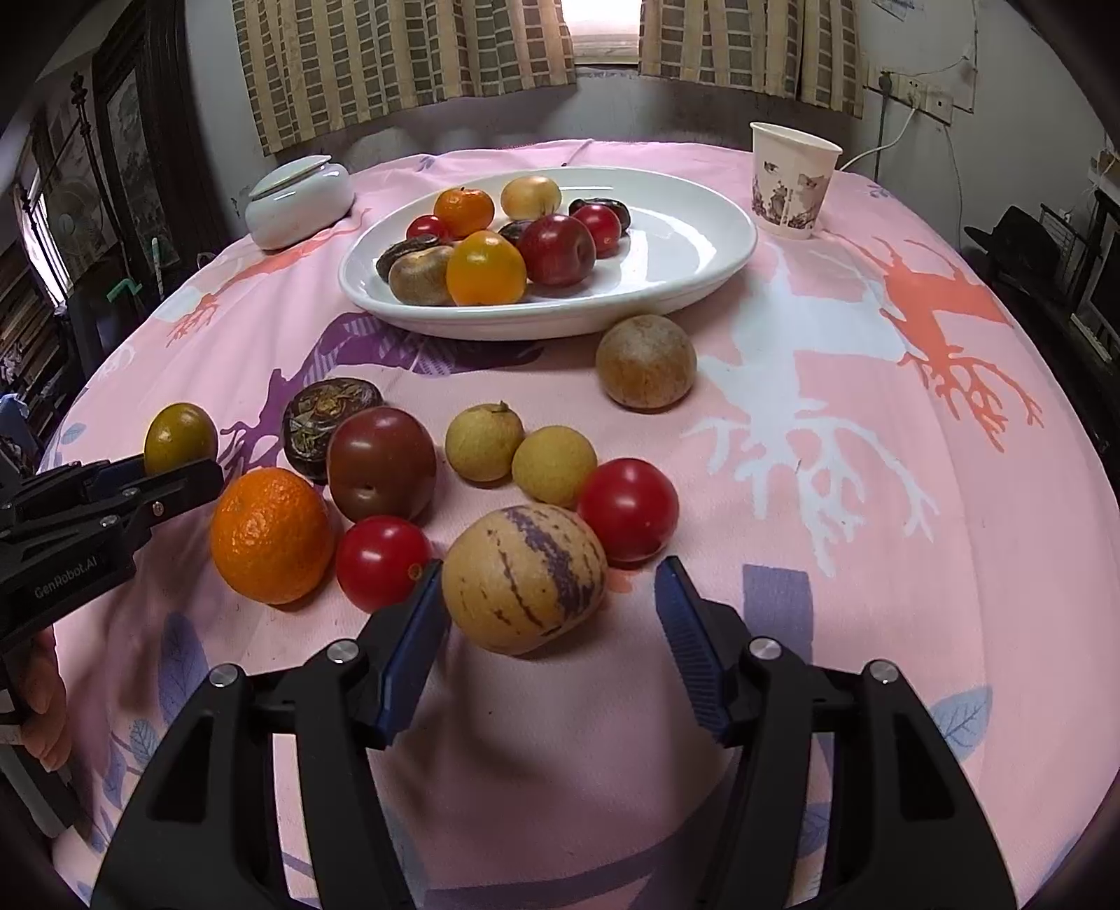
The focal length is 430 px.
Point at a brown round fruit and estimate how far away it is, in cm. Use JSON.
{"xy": [646, 362], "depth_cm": 15.2}
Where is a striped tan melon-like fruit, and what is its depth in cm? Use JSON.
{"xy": [522, 577], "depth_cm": 8.8}
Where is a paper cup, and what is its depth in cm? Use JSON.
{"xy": [796, 178], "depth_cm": 22.0}
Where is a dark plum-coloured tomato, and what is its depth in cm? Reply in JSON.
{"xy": [381, 462], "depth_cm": 12.2}
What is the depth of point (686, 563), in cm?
12.4
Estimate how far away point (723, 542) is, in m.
0.127
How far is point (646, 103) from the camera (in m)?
0.708
